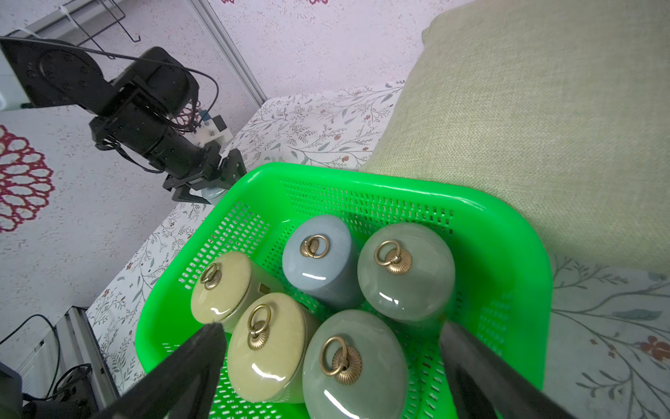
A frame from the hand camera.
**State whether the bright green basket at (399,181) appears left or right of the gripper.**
right

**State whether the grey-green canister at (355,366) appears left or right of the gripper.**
right

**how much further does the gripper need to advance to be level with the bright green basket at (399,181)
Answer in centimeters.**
16.2

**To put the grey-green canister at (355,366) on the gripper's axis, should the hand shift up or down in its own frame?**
down

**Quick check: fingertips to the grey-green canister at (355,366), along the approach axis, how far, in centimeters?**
3.5

